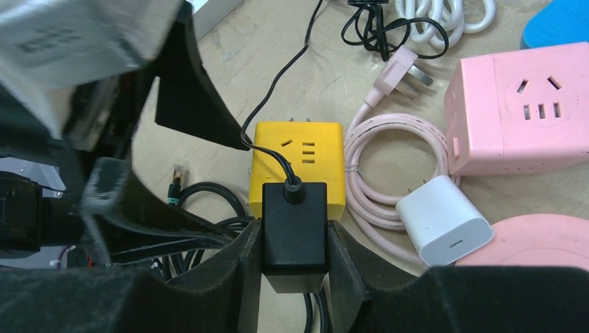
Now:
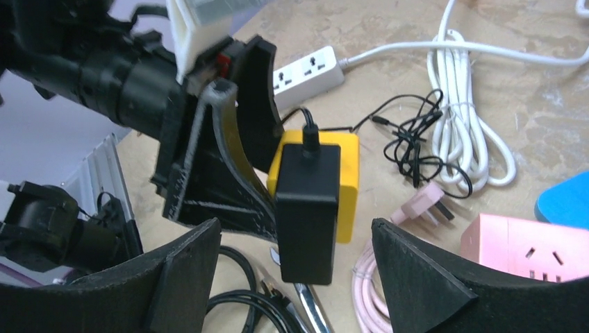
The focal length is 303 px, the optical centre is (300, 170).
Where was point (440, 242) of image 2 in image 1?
[421, 112]
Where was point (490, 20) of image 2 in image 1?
out of view
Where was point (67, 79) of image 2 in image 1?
moved
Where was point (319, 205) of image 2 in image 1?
moved
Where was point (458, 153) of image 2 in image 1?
[426, 7]
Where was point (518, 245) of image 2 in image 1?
[508, 81]
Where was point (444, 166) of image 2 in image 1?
[413, 23]
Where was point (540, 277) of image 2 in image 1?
[536, 109]
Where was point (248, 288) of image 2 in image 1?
[235, 215]
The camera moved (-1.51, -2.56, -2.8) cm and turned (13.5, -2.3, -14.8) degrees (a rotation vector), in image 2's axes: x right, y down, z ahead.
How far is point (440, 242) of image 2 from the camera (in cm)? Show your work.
Same point in image 1: (421, 112)
Lens distortion: small
Without the rotation = (421, 112) rotated by (-13.5, 2.3, 14.8) degrees = (436, 218)
Shift in y = 218 - 242 = -24 px
Pixels from centre = 218 - 170 = 48 px
Depth = (focal length × move down - pixels from centre × move ahead) / shift = (303 × (-2.56) - 48 × (-2.8)) / (-24) = (-775.68 - (-134.4)) / (-24) = -641.28 / (-24) = 26.7 cm
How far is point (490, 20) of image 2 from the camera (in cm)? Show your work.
Same point in image 1: out of view, so can't triangulate
Depth ≈ 35.0 cm
